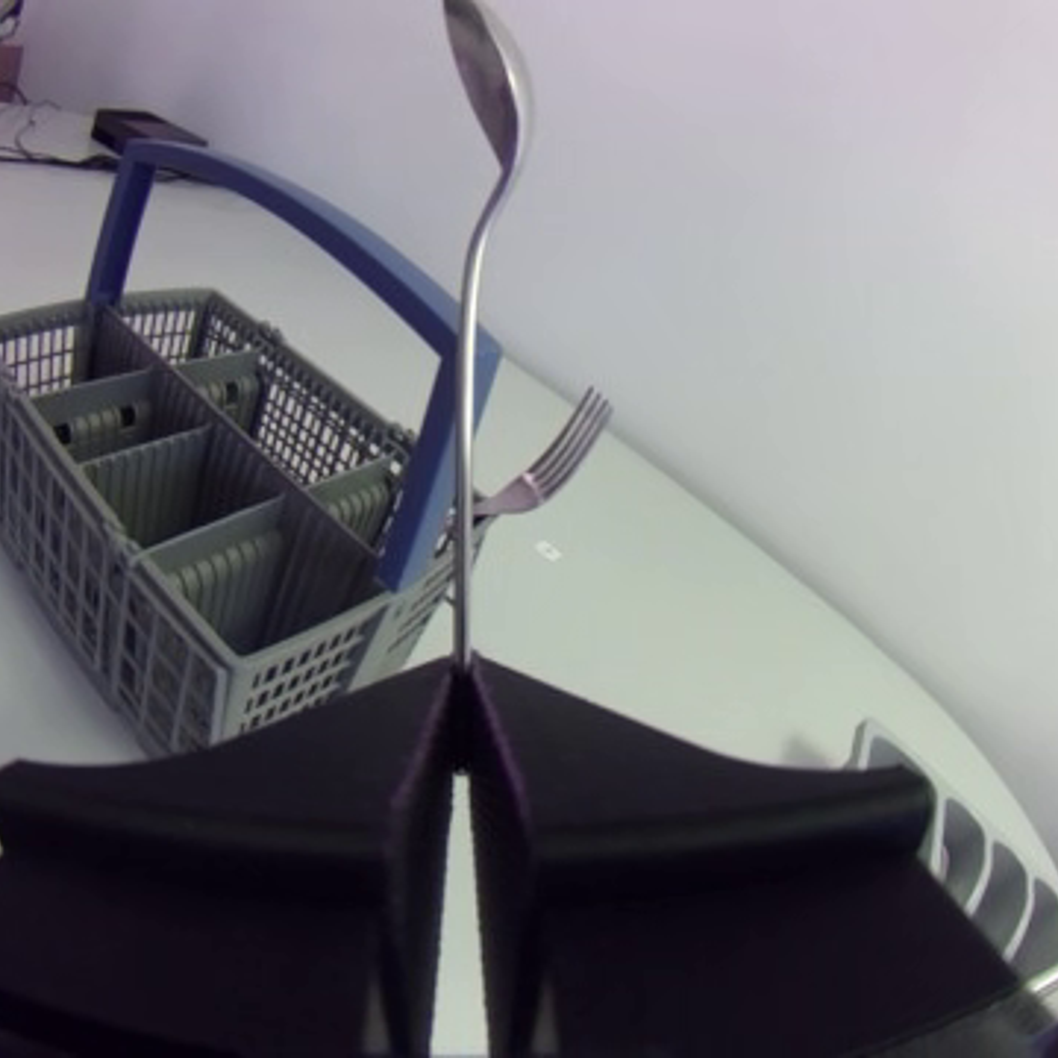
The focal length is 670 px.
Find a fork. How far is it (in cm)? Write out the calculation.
Position in the image: (539, 483)
Endpoints: (502, 513), (608, 404)
Apparent size = √((608 - 502)² + (513 - 404)²) = 152 px
Real size ≈ 6.5 cm
Distance from the camera = focal length · real size / apparent size = 670 · 6.5 / 152 = 28.7 cm
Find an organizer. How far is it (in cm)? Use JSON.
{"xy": [251, 568], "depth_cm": 24.5}
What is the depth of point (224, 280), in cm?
65.9
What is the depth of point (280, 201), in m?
0.205
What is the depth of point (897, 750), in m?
0.372
